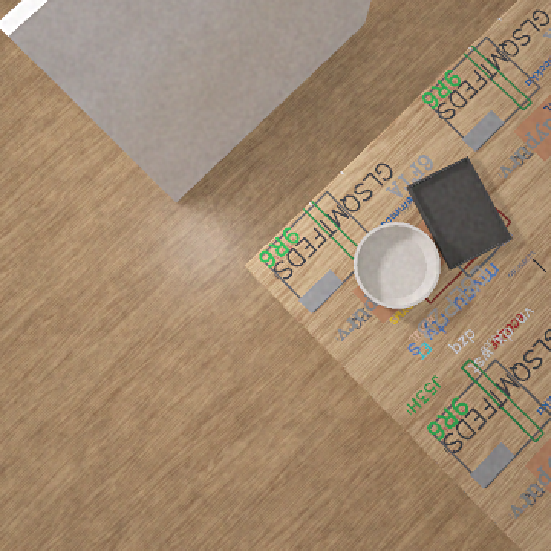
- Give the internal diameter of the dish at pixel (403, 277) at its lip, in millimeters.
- around 113 mm
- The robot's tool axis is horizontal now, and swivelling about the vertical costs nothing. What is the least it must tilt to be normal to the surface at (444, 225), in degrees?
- around 89 degrees
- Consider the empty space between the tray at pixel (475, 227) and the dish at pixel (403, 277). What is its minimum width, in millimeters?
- around 13 mm
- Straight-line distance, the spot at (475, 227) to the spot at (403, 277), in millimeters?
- around 130 mm
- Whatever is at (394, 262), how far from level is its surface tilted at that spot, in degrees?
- around 0 degrees
